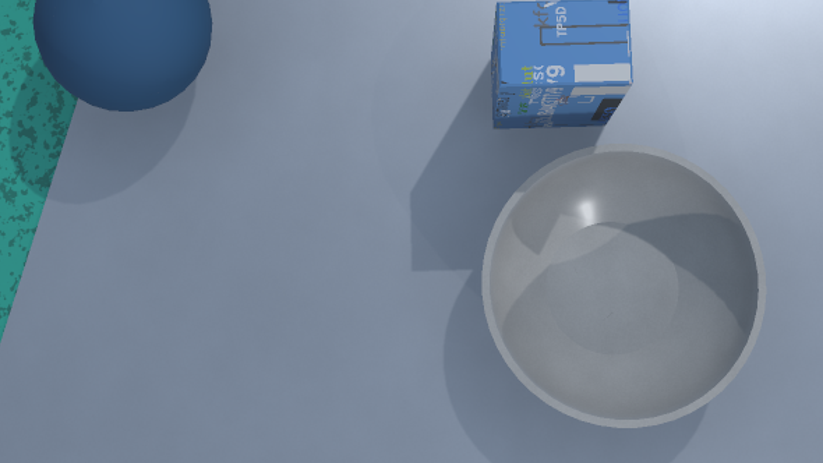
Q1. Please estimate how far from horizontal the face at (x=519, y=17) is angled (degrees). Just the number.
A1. 0

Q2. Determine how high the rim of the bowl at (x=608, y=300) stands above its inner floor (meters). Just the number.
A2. 0.032

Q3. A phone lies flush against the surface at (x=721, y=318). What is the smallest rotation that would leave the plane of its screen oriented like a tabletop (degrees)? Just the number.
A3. 49

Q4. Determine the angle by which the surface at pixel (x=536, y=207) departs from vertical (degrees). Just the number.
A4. 37

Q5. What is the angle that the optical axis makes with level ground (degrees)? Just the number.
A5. 84

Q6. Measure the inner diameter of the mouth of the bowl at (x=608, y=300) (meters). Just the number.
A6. 0.096

